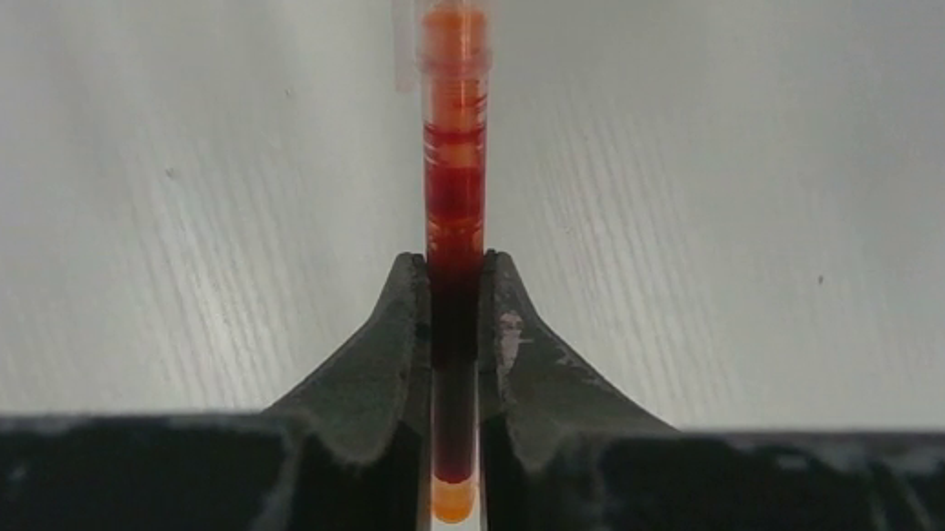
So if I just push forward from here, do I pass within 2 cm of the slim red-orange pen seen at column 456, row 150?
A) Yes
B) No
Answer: B
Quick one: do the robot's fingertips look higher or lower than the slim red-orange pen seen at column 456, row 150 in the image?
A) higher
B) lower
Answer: B
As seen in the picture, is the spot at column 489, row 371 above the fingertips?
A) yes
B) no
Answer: B
